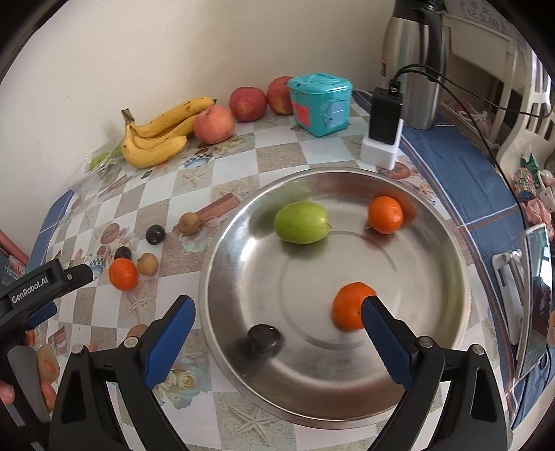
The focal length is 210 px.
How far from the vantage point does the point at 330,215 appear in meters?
0.219

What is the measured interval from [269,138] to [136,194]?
0.246 meters

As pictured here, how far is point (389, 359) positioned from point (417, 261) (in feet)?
0.453

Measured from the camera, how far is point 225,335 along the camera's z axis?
15.3 cm

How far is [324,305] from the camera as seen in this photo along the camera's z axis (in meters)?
0.175

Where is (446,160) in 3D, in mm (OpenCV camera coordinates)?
(270, -125, 240)

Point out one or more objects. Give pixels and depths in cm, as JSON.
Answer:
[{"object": "steel plate", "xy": [451, 243], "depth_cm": 14.6}]

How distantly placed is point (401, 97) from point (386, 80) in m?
0.162

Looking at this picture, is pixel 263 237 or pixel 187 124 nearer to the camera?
pixel 263 237

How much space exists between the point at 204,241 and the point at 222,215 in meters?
0.038

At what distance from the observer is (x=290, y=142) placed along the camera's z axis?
11.83 inches

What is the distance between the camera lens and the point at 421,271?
16.8 cm

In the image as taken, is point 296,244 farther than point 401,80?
No

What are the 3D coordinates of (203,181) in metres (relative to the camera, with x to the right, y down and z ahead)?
(-0.104, -0.082, 0.284)

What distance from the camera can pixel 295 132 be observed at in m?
0.315

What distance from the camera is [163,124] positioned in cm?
33.6

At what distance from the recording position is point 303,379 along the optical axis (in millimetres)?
141

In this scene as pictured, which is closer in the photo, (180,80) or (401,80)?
(401,80)
